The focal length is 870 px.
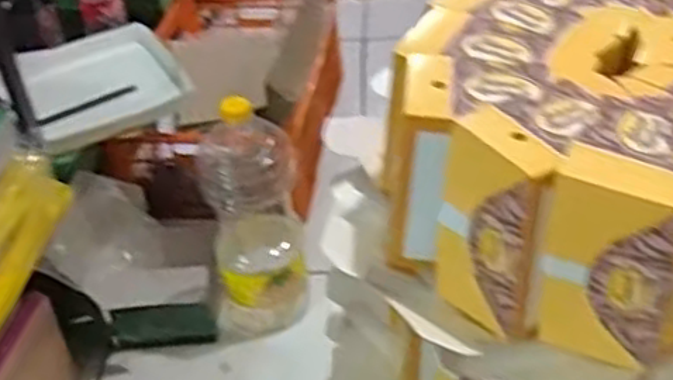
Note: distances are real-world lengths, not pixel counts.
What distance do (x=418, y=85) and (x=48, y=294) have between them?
0.584 m

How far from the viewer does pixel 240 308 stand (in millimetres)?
1084

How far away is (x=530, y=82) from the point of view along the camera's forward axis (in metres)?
0.536

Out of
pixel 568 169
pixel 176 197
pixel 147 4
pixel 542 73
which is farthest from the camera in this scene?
pixel 147 4

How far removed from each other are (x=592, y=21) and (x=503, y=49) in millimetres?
76

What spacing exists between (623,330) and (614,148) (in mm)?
106

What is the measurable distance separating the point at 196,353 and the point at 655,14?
0.683 meters

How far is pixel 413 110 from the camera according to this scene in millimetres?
510

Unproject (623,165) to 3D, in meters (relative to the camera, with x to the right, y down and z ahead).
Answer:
(0.156, -0.013, 0.468)

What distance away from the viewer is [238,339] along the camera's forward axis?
1.081 meters

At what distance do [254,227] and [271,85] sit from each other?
7.12 inches

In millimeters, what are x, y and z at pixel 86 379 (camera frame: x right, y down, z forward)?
(-288, 218, 1028)

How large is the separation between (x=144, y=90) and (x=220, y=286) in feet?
0.873

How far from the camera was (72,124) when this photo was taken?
103.6cm

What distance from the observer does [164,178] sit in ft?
3.858

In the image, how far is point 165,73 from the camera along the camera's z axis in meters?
1.130

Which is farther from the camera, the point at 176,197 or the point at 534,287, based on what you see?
the point at 176,197

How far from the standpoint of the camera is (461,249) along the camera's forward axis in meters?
0.536

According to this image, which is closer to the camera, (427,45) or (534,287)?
(534,287)

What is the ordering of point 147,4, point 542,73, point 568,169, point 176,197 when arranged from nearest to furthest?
1. point 568,169
2. point 542,73
3. point 176,197
4. point 147,4

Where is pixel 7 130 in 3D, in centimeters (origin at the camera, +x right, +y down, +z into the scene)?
(-34.1, -6.3, 91.3)

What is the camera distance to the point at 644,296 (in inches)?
18.85

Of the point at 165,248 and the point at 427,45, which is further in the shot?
the point at 165,248
